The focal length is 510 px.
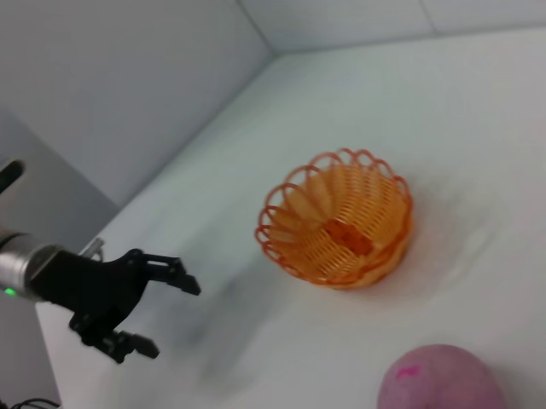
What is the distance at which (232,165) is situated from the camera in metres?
0.733

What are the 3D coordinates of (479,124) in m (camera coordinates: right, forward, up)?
(0.178, 0.461, 0.072)

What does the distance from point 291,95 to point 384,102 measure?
0.227 metres

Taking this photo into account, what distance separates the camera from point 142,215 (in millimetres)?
817

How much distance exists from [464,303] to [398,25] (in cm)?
44.8

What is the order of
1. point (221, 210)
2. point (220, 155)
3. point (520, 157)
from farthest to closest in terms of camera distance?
point (220, 155), point (221, 210), point (520, 157)

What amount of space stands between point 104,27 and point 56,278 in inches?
21.18

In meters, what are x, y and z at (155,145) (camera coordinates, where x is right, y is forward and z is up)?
(-0.216, 0.911, 0.107)

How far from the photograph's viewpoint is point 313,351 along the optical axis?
0.390m

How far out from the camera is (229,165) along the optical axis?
0.742m

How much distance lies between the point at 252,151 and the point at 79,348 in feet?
1.101

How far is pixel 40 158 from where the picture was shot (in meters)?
1.013

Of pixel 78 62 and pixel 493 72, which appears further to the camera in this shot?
pixel 78 62

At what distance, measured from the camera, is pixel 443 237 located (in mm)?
391

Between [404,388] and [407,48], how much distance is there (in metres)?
0.507

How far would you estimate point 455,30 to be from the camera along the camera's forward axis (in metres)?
0.608

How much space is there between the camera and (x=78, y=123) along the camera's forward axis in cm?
84.5

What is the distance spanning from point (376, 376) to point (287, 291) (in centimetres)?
13.6

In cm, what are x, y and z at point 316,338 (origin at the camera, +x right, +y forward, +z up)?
(3.0, 39.6, -10.2)

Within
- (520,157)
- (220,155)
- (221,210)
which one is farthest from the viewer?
(220,155)

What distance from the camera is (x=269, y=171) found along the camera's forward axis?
2.128ft

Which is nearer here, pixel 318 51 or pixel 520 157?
pixel 520 157

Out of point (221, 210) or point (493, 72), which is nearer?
point (493, 72)
